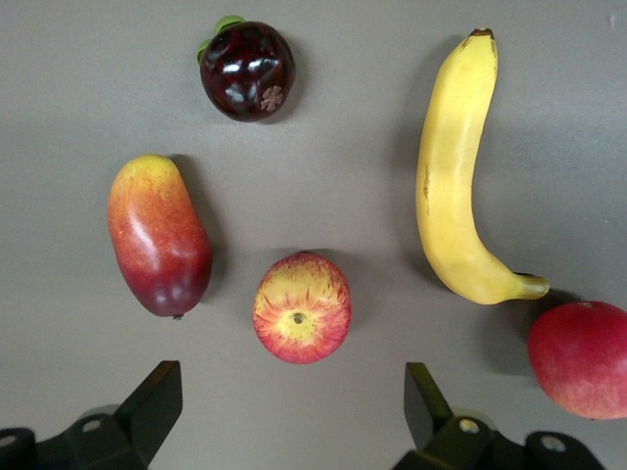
Operator: Verify: point (x=290, y=139) has smaller depth from the camera than point (x=203, y=443). (Y/N)
Robot: Y
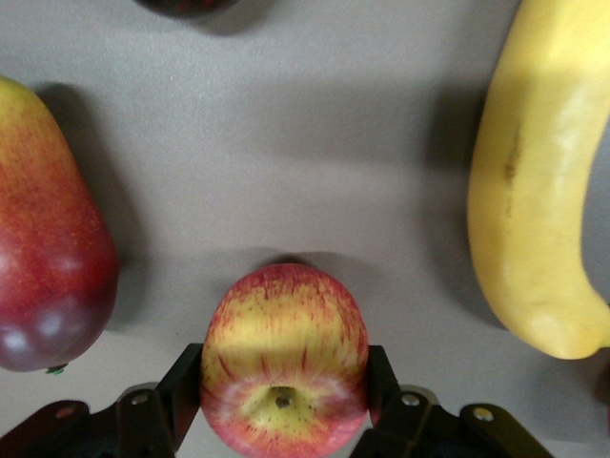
Operator: Verify: point (x=409, y=57) has smaller depth from the camera than point (x=451, y=322). (Y/N)
Robot: Y
